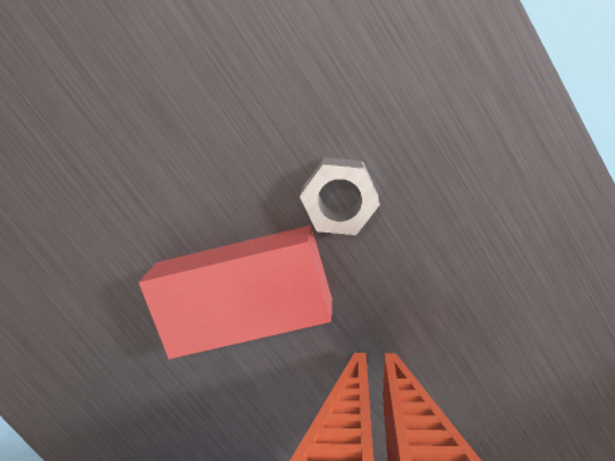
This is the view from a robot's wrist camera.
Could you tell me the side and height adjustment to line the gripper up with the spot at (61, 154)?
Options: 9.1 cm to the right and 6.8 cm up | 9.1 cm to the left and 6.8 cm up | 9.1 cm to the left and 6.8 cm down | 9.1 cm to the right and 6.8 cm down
9.1 cm to the left and 6.8 cm up
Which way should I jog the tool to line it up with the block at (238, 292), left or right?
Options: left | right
left
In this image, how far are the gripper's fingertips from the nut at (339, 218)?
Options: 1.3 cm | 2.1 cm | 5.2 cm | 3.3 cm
5.2 cm
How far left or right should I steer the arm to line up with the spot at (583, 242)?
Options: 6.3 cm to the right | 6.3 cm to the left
6.3 cm to the right
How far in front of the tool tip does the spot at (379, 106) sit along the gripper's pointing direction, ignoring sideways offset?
0.8 cm
